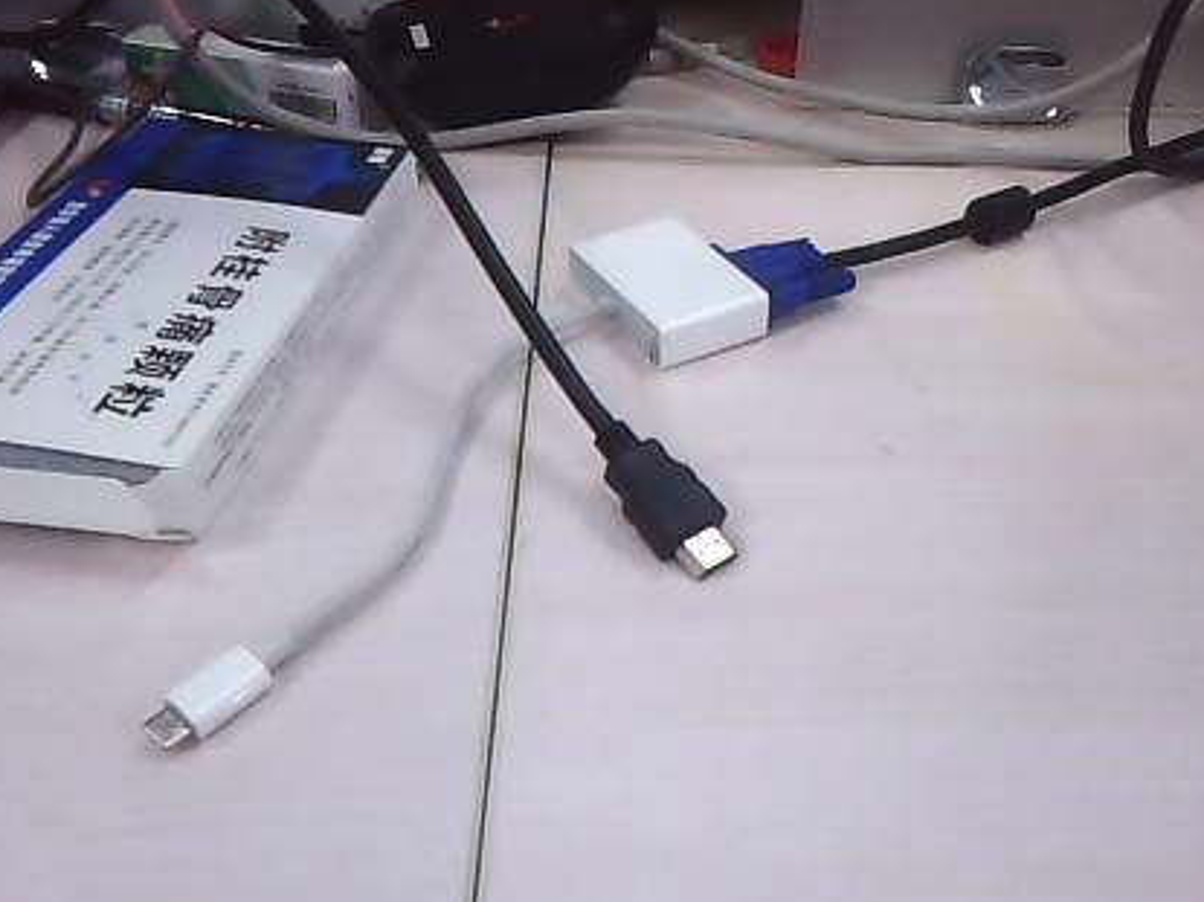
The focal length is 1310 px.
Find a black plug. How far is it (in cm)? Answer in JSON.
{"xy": [677, 511], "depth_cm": 32.1}
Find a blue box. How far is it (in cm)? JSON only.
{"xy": [114, 323], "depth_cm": 36.1}
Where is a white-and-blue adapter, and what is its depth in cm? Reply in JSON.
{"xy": [691, 285], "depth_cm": 40.0}
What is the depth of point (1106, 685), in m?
0.298
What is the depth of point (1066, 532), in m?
0.339
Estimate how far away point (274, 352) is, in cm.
35.7
